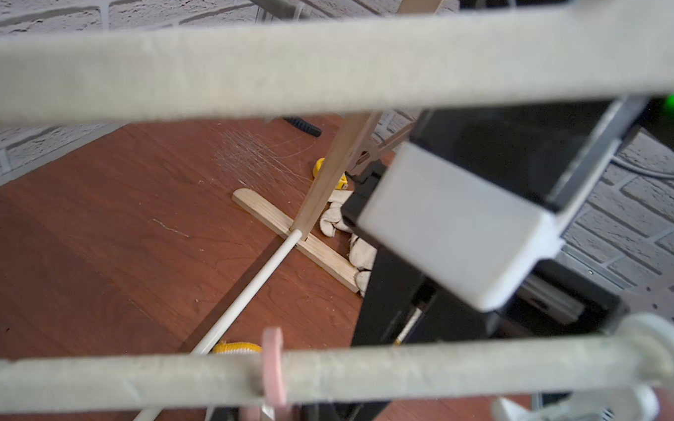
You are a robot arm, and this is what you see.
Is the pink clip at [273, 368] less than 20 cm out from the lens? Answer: Yes
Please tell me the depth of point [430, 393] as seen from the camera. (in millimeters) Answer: That's 85 mm.
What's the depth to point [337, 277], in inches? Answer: About 19.0 in from the camera.
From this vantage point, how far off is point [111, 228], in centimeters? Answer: Around 37.1 cm.
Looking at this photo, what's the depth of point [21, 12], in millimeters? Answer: About 302 mm from the camera.
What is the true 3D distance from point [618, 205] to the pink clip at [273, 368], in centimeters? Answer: Around 85.2 cm, point to point.
